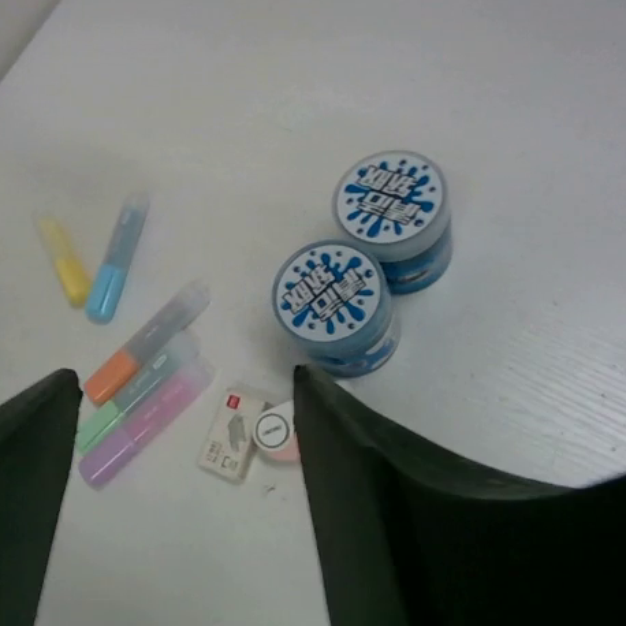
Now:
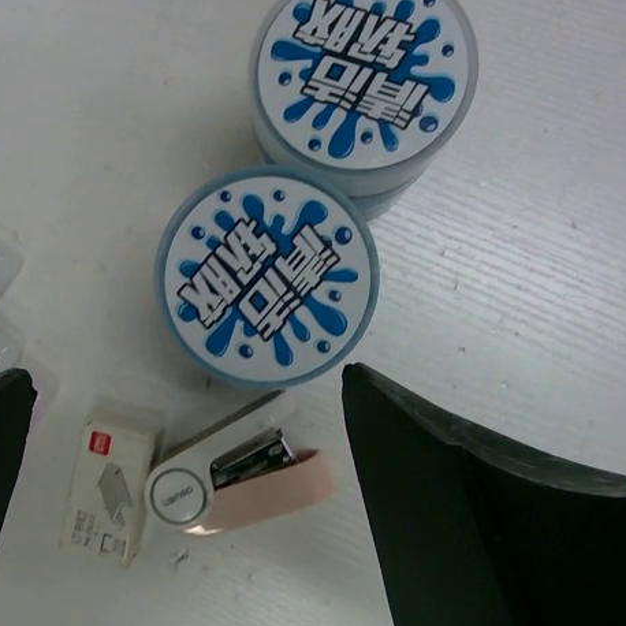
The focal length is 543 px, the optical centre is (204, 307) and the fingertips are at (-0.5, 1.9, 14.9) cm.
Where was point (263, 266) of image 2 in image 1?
[327, 286]
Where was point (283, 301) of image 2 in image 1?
[334, 303]
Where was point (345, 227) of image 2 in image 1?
[370, 269]
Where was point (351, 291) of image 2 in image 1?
[369, 300]
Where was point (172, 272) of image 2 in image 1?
[281, 287]
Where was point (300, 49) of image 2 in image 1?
[358, 188]
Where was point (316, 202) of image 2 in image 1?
[357, 257]
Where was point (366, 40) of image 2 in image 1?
[392, 184]
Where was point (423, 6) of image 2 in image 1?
[421, 170]
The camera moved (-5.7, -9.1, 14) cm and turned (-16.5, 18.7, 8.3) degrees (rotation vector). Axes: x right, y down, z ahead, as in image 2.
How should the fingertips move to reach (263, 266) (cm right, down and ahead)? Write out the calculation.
Match in image 1: (327, 286)
Lens distortion: small
Without the rotation = (327, 286) rotated by (16.5, -18.7, -8.3) degrees = (132, 119)
Shift in y = 119 - 266 = -147 px
Pixels from centre = 119 - 307 = -188 px
Depth = (focal length · move down - pixels from centre · move ahead) / shift = (543 · (-9.1) - (-188) · 14) / (-147) = (-4941.3 - (-2632)) / (-147) = -2309.3 / (-147) = 15.7 cm
Right of the camera = (x - centre x) · depth / focal length = (263 - 204) · 15.7 / 543 = 1.7 cm
Down from the camera = (y - centre y) · depth / focal length = (266 - 307) · 15.7 / 543 = -1.2 cm
Offset = (right, down, depth) - fingertips = (1.7, -1.2, 15.7) - (-0.5, 1.9, 14.9) = (2.2, -3.1, 0.8) cm
Between the fingers? no
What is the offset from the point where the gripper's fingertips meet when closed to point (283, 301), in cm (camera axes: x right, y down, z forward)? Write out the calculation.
Match in image 1: (334, 303)
Lens distortion: small
Without the rotation = (334, 303) rotated by (16.5, -18.7, -8.3) degrees = (142, 136)
Shift in y = 136 - 301 = -165 px
Pixels from centre = 136 - 307 = -171 px
Depth = (focal length · move down - pixels from centre · move ahead) / shift = (543 · (-9.1) - (-171) · 14) / (-165) = (-4941.3 - (-2394)) / (-165) = -2547.3 / (-165) = 15.4 cm
Right of the camera = (x - centre x) · depth / focal length = (283 - 204) · 15.4 / 543 = 2.2 cm
Down from the camera = (y - centre y) · depth / focal length = (301 - 307) · 15.4 / 543 = -0.2 cm
Offset = (right, down, depth) - fingertips = (2.2, -0.2, 15.4) - (-0.5, 1.9, 14.9) = (2.7, -2.1, 0.5) cm
Between the fingers? no
